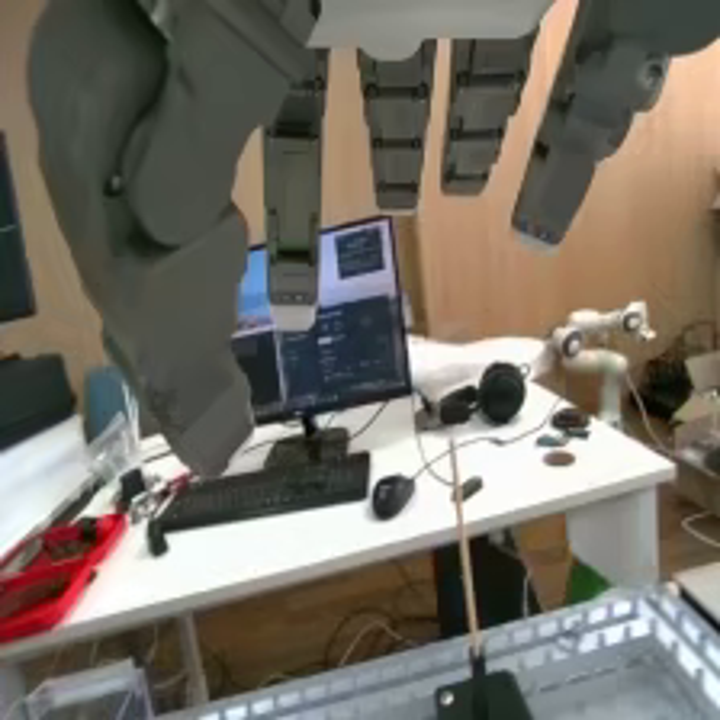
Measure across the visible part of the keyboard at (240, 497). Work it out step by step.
Physical size ≈ 42.4 cm
Edge pixels: (169, 509), (366, 476)
Apparent size = √((366 − 169)² + (509 − 476)²) = 200 px
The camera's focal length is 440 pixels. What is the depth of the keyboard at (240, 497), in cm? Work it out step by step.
Distance = focal length × physical size ÷ apparent size = 440 × 42.4 ÷ 200 = 93.3 cm
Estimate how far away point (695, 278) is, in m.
2.765
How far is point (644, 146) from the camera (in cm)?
261.5
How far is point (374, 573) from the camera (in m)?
1.940
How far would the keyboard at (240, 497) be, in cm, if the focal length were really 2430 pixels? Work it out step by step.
Distance = focal length × physical size ÷ apparent size = 2430 × 42.4 ÷ 200 = 515.2 cm
